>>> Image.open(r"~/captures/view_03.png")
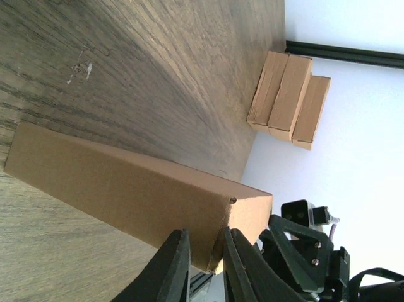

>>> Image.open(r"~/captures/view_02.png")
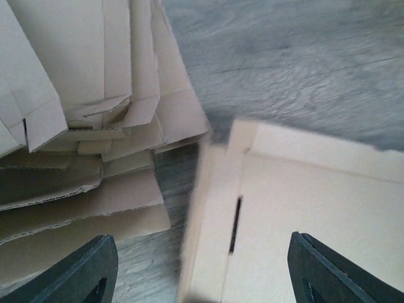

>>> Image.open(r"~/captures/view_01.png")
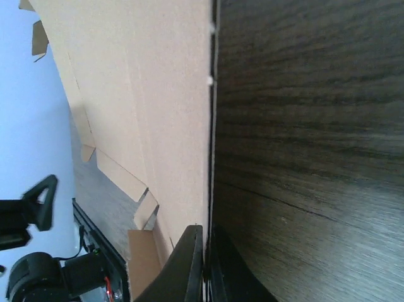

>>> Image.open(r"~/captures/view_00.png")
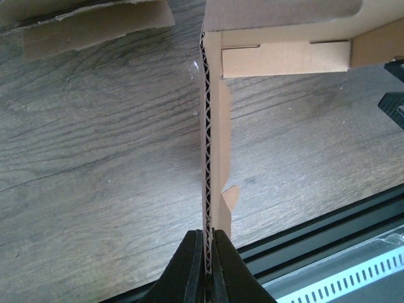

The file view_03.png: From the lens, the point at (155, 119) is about two hundred sixty-one millimetres away.
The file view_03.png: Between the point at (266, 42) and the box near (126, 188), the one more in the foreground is the box near (126, 188).
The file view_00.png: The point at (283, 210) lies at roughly three hundred fifty-nine millimetres from the camera.
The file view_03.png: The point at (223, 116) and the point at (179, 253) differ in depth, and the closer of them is the point at (179, 253).
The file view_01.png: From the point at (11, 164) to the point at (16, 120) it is one hundred eight millimetres.
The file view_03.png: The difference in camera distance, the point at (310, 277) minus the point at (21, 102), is ninety-nine millimetres.
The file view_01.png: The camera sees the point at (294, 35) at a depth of one hundred thirty-one millimetres.
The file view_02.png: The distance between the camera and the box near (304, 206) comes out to two hundred forty-nine millimetres.
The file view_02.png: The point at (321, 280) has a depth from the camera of seventy millimetres.
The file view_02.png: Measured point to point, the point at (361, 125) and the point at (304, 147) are eighty millimetres apart.
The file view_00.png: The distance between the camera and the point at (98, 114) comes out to three hundred sixteen millimetres.
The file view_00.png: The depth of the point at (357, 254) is three hundred seventy-seven millimetres.
